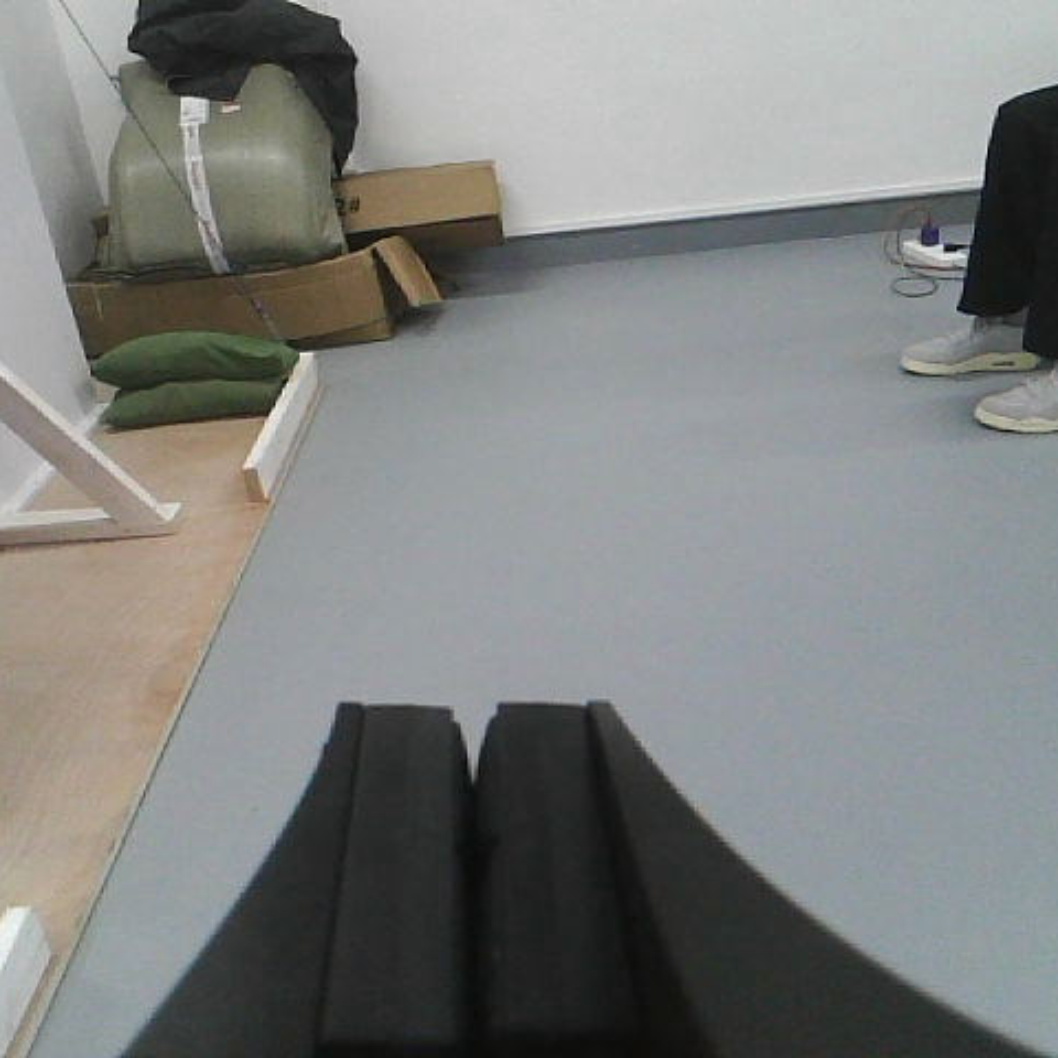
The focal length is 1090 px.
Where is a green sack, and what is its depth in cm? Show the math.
Position in the image: (177, 353)
Endpoints: (93, 365), (291, 350)
Size in pixels = sqrt((291 - 93)^2 + (365 - 350)^2) = 199 px
Actual size ≈ 46.6 cm
Distance from the camera = focal length * actual size / size in pixels = 1090 * 46.6 / 199 = 255.2 cm
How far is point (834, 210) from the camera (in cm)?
336.0
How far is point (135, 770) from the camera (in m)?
1.516
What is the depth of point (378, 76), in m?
3.250
